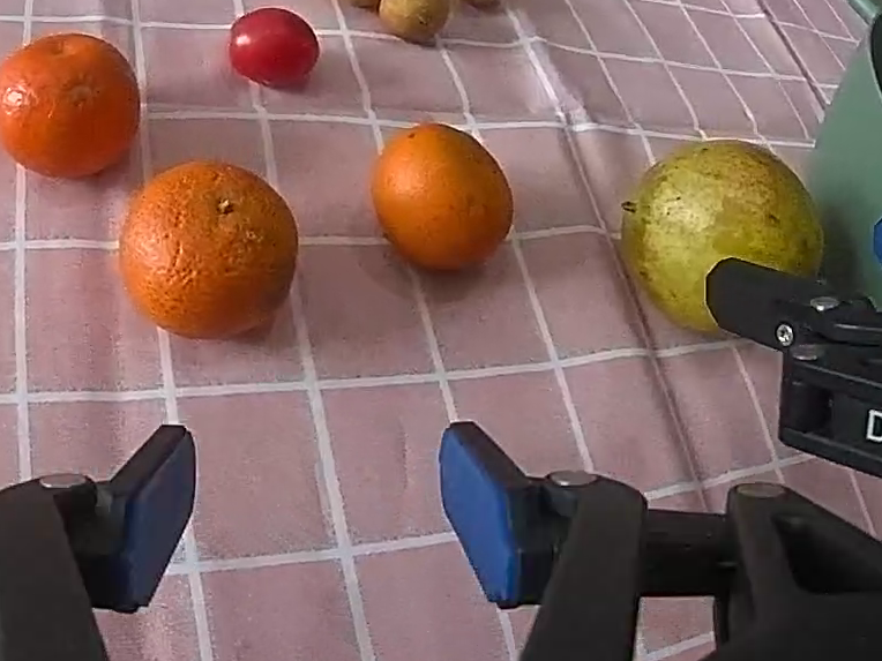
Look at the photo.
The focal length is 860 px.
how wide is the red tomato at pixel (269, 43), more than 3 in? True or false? False.
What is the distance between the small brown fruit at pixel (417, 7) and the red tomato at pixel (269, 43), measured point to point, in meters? 0.07 m.
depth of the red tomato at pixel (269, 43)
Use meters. 0.28 m.
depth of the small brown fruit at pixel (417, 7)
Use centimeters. 31 cm.
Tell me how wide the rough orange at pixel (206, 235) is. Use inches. 2 in.
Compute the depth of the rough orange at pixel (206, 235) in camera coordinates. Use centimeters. 21 cm.
